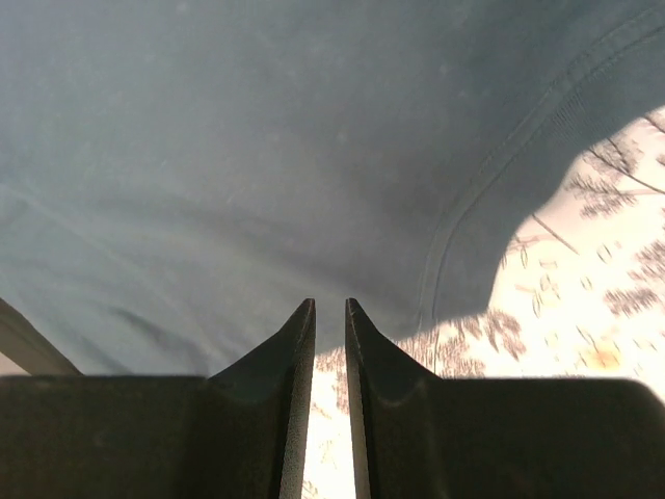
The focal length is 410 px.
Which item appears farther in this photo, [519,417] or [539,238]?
[539,238]

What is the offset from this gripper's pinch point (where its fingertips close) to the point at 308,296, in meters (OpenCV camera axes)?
(-0.012, 0.005, 0.079)

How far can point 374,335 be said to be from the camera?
0.349 feet

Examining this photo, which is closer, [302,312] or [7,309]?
[302,312]

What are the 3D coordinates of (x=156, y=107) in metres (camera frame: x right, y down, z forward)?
(-0.086, -0.072, 0.198)

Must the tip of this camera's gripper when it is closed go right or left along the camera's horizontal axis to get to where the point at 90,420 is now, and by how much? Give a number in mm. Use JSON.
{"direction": "left", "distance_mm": 18}

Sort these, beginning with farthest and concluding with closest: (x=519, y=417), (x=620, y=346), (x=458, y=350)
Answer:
(x=458, y=350), (x=620, y=346), (x=519, y=417)

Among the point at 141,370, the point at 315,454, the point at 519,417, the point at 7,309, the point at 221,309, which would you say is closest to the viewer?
the point at 519,417

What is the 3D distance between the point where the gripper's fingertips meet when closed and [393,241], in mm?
58

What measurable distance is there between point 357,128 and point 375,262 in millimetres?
65

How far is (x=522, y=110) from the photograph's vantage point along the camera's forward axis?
0.480ft

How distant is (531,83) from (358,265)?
0.108 meters

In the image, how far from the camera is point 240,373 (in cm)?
8.1

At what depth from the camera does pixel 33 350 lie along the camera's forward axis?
15.18 inches

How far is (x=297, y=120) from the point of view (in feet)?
0.581

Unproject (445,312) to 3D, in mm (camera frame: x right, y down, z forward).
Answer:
(56, 29, 203)

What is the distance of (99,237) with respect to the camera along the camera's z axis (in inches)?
10.39

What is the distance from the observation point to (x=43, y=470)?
0.098 ft

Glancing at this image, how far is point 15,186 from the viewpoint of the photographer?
267 mm

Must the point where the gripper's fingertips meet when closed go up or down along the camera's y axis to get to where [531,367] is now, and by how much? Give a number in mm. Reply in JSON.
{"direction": "down", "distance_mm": 37}

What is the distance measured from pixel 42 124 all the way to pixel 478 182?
0.238 metres

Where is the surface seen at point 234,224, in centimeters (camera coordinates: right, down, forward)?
(-5.3, -1.6, 21.9)

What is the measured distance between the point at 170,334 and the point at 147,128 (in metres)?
0.151

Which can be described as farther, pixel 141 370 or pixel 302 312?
pixel 141 370

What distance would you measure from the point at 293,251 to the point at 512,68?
0.128 meters

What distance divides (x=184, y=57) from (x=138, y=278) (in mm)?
152

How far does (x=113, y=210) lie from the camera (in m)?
0.246
